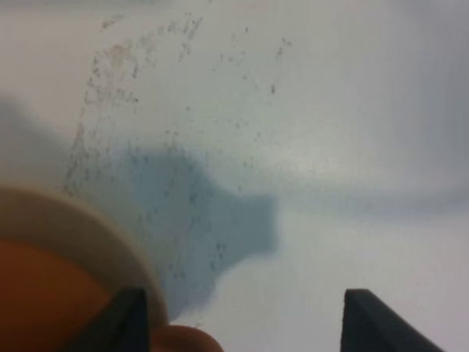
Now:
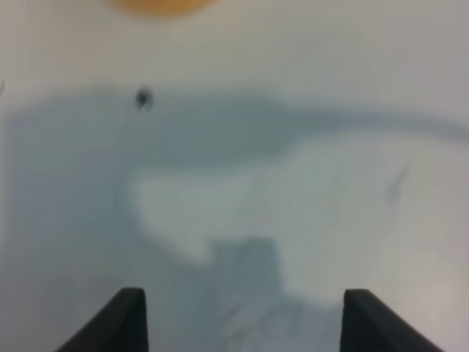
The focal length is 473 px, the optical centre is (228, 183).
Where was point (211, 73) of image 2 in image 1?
out of view
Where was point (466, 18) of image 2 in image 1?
out of view
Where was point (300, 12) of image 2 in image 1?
out of view
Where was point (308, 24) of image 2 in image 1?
out of view
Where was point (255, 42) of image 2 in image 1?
out of view
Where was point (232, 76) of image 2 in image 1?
out of view
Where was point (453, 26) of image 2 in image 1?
out of view
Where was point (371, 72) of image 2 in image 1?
out of view
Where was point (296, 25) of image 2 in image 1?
out of view
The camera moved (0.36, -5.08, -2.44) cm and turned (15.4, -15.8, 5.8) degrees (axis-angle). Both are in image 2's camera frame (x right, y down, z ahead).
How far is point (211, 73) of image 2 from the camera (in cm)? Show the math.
Same point in image 1: out of view, so can't triangulate
Estimated depth ≈ 19.7 cm
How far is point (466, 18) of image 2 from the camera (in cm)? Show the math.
Same point in image 1: out of view, so can't triangulate
Estimated depth ≈ 17.8 cm
